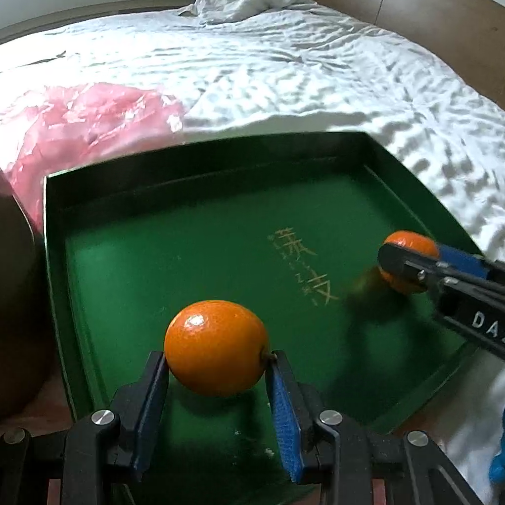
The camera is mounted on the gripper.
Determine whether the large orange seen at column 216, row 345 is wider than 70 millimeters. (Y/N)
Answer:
N.
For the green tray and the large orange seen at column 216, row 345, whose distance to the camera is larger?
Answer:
The green tray.
